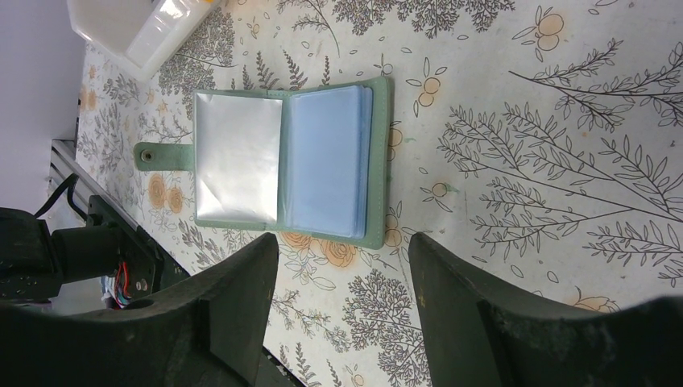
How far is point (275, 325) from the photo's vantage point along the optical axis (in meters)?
0.281

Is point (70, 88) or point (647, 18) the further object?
point (70, 88)

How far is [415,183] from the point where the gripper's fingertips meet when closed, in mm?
74

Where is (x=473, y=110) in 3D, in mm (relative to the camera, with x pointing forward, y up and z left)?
(182, 45, -68)

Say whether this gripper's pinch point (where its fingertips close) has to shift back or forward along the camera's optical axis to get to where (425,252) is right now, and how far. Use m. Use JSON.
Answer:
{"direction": "back", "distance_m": 0.028}

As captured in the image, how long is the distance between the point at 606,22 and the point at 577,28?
0.40 inches

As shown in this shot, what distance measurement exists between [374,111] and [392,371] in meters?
0.162

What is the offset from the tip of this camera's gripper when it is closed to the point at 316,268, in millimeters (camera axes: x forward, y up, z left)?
(102, -33, 19)

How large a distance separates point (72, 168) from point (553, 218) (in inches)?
25.65

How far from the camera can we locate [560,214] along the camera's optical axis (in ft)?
0.530

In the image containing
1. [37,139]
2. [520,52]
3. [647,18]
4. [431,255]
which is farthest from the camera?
[37,139]

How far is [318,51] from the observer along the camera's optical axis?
24.2 cm

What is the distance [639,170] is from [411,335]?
14.2 cm

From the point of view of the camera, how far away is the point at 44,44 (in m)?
0.538

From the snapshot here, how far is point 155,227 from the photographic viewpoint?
39.0 centimetres

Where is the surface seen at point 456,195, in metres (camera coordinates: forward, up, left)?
(0.190, 0.001, -0.061)

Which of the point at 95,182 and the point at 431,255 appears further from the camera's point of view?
the point at 95,182

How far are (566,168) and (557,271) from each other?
4.9 centimetres

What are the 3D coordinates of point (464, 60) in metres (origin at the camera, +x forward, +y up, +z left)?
(0.184, 0.073, -0.063)

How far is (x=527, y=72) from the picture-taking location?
0.167 m

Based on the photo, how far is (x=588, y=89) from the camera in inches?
6.02

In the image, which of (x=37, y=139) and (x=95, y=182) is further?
(x=37, y=139)

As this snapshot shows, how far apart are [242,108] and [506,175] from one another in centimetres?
17.6

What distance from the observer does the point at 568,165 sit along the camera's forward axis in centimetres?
15.9

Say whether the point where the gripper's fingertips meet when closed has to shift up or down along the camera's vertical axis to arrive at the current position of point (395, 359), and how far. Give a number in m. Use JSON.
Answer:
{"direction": "down", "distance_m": 0.083}

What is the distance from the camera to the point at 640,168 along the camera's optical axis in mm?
144

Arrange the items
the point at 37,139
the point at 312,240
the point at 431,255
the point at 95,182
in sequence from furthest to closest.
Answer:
the point at 37,139 > the point at 95,182 > the point at 312,240 > the point at 431,255
